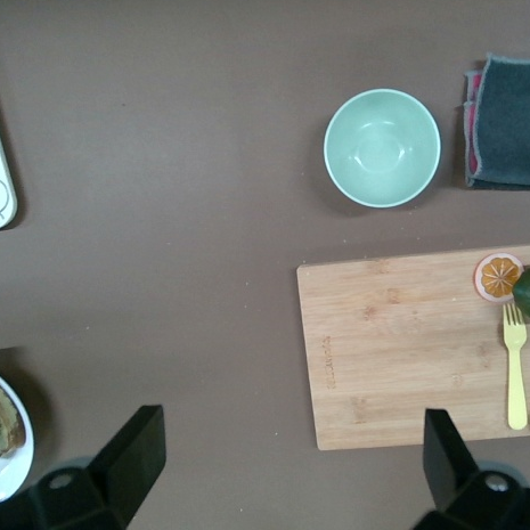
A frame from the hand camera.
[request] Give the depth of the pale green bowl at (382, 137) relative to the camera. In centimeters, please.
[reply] Somewhere near 49.1 centimeters.
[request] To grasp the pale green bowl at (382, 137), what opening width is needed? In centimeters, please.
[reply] I'd put it at 11.9 centimeters.
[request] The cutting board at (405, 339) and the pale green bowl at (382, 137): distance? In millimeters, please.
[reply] Around 236 millimeters.
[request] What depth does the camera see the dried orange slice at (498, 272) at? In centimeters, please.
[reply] I'd say 50.3 centimeters.
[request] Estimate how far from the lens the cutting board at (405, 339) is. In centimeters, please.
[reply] 52.6 centimeters or so.
